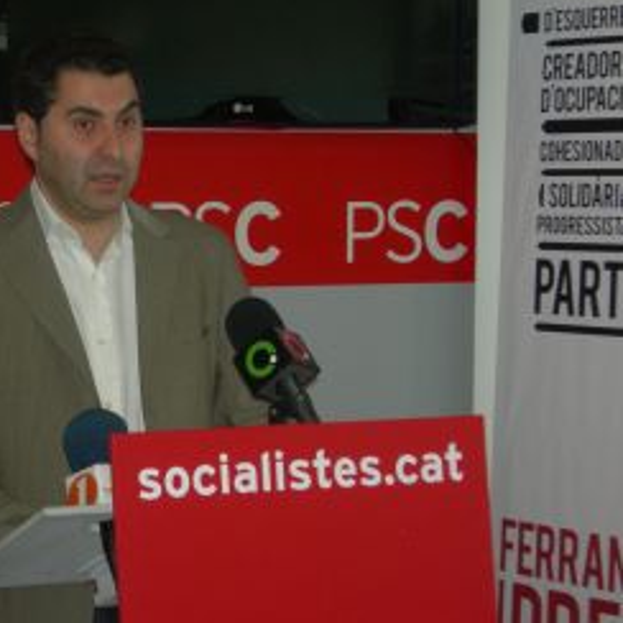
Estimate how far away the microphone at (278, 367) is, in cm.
246.0
